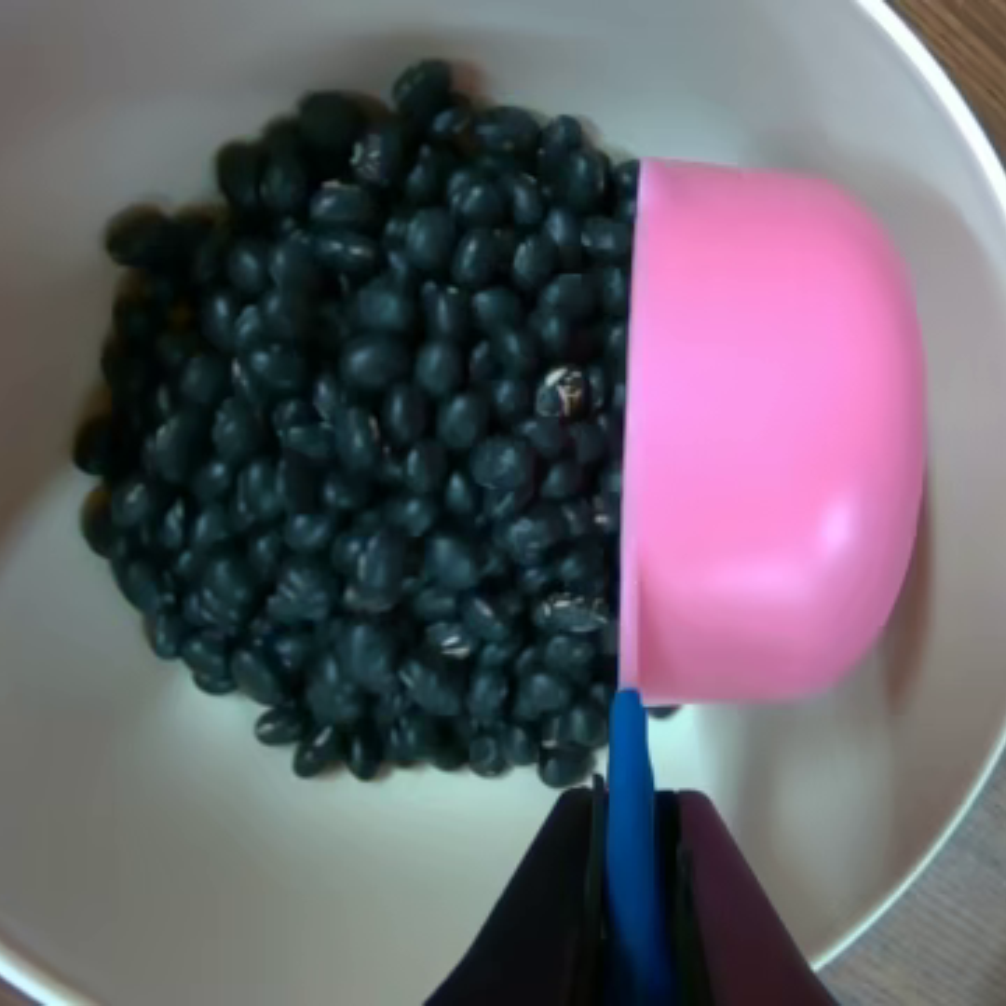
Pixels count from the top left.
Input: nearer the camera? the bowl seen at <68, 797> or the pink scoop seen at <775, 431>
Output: pink scoop
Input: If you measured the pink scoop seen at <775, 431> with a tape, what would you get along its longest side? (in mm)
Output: 69
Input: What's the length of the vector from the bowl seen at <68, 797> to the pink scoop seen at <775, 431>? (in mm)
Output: 119
